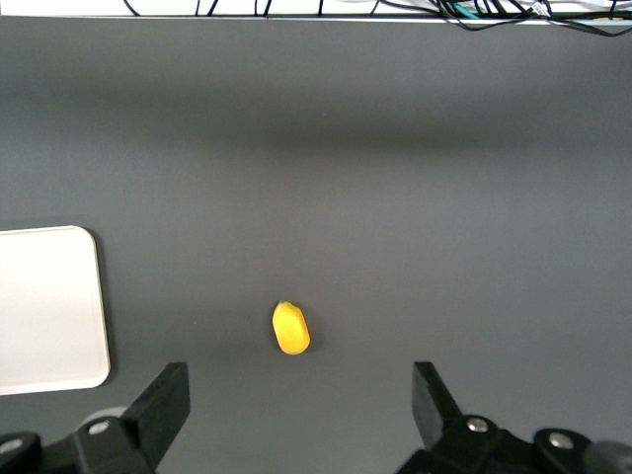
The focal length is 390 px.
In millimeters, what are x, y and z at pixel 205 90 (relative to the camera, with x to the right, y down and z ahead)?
(-172, -214, 583)

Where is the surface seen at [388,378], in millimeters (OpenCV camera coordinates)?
(107, 232, 629)

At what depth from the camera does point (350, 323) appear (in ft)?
2.02

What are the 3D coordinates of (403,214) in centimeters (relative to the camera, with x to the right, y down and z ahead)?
(12.4, -3.0, 59.8)

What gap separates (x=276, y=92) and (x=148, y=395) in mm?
535

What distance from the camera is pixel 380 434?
0.64 m

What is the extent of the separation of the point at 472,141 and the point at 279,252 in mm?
335

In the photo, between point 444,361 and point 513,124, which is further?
point 444,361

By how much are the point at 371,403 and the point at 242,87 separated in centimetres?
53.3

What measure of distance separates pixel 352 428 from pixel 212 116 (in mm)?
538

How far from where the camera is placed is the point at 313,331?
0.62 m

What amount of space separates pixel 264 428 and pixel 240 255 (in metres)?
0.29

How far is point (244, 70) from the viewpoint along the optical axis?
0.58 m

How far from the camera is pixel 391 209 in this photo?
1.961 feet

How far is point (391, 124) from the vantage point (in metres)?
0.59

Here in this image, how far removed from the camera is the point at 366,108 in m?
0.59

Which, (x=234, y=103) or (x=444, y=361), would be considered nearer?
(x=234, y=103)

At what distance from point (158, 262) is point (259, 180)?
0.662 ft

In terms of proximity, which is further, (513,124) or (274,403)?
(274,403)

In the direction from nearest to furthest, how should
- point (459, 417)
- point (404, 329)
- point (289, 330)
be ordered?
1. point (459, 417)
2. point (289, 330)
3. point (404, 329)

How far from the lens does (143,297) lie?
61.4 cm

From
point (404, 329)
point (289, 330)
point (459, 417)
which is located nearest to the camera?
point (459, 417)

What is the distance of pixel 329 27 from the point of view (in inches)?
22.77
